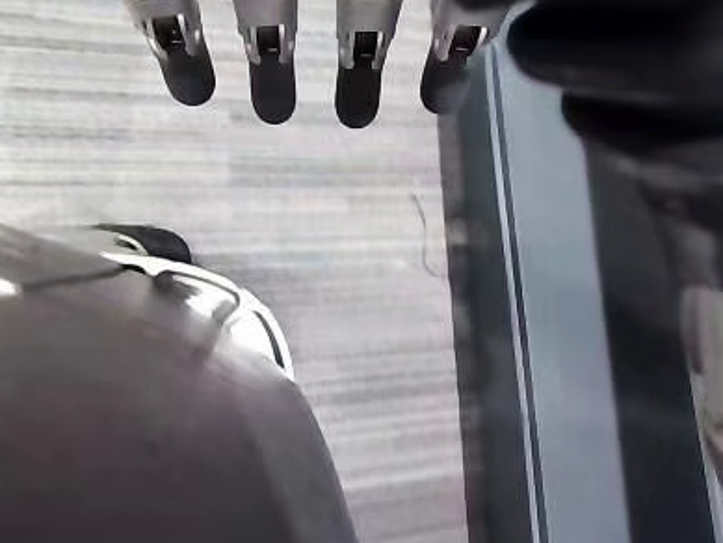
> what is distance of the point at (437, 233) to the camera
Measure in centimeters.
~65.7 centimetres.
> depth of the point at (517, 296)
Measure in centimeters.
~55.2 centimetres.
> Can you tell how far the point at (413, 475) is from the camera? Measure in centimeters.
~63.4 centimetres.
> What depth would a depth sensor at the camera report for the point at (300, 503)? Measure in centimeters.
~16.3 centimetres.
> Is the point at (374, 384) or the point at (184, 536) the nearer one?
The point at (184, 536).
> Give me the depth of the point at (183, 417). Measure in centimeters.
~15.0 centimetres.
